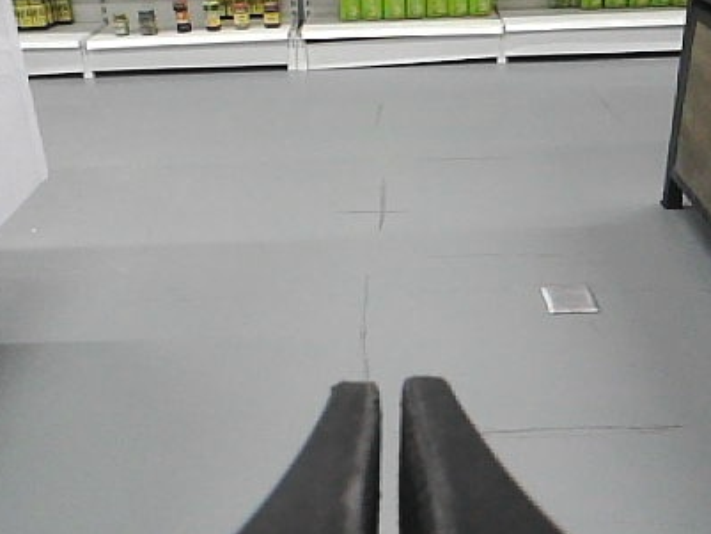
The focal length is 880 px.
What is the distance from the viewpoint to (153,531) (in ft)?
4.73

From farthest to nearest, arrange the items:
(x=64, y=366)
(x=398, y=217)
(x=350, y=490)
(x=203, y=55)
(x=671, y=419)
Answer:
(x=203, y=55)
(x=398, y=217)
(x=64, y=366)
(x=671, y=419)
(x=350, y=490)

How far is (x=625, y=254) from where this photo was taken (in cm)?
219.6

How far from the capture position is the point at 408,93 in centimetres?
354.9

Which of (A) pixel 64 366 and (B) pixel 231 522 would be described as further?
(A) pixel 64 366

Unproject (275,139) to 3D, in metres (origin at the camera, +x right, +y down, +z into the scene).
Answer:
(-0.286, -0.456, 3.122)

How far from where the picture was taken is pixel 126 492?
1530 mm

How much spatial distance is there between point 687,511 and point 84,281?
149.2 centimetres

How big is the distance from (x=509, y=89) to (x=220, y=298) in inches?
73.54

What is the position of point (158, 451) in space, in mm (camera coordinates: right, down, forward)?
(-355, 332, 1619)

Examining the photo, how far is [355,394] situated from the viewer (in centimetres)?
11.5

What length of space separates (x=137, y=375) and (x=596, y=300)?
1022mm

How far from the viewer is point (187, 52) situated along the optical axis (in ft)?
12.80

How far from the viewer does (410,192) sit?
262.6 centimetres

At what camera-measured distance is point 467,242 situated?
7.565 feet

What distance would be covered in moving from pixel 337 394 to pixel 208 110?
135.93 inches

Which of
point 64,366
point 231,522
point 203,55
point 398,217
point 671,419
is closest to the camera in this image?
point 231,522

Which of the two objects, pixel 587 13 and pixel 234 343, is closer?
pixel 234 343

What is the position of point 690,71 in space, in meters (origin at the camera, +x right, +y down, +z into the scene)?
(0.847, -0.494, 2.189)

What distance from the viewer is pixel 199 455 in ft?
5.26

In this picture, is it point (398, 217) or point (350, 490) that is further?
point (398, 217)

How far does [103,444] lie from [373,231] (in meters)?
1.00

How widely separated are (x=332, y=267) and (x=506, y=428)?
0.75 meters
